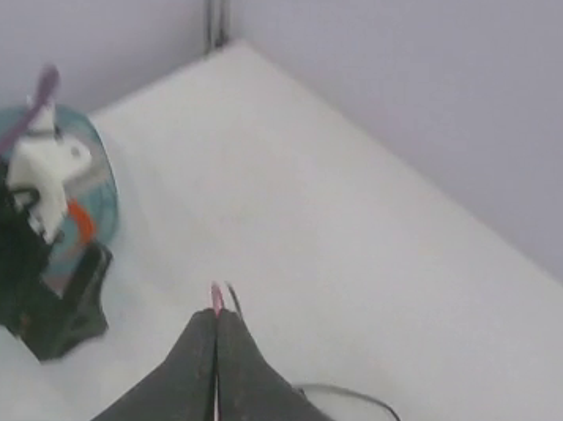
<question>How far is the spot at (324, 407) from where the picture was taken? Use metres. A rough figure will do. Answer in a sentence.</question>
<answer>The camera is separated from the spot at (324, 407) by 0.62m.</answer>
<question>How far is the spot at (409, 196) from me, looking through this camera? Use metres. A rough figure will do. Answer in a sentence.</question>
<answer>In this image, the depth of the spot at (409, 196) is roughly 0.82m.</answer>
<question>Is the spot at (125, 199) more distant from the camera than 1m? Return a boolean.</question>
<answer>false</answer>
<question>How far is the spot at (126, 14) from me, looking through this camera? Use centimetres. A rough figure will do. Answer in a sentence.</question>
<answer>From the lens, the spot at (126, 14) is about 88cm away.</answer>
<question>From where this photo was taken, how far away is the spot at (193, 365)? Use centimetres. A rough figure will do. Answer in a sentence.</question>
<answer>The distance between the lens and the spot at (193, 365) is 11cm.</answer>
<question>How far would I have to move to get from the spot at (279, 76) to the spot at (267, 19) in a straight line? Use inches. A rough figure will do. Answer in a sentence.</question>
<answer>In the real scene, the spot at (279, 76) and the spot at (267, 19) are separated by 3in, point to point.</answer>
